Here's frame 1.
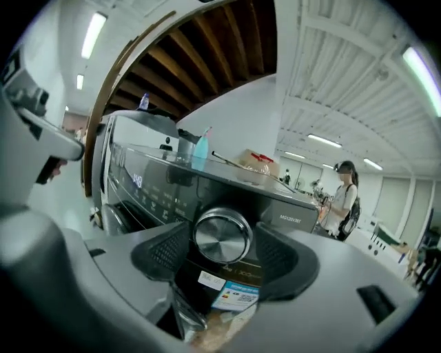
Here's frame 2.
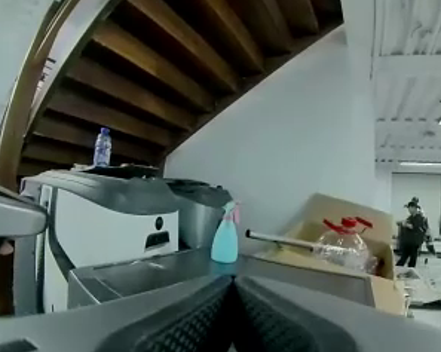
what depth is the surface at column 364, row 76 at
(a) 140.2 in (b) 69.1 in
(b)
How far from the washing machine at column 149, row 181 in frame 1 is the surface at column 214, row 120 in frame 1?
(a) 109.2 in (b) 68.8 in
(b)
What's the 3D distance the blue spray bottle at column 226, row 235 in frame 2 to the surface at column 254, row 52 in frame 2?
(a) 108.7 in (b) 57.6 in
(b)
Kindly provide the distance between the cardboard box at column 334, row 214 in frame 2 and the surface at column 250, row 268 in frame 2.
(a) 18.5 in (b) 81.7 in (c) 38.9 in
(c)
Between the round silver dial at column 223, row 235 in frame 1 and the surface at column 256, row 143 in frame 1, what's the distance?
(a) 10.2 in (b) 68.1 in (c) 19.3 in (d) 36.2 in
(b)
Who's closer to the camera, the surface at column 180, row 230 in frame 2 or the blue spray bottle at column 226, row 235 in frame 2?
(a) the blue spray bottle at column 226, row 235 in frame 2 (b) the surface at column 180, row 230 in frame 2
(a)
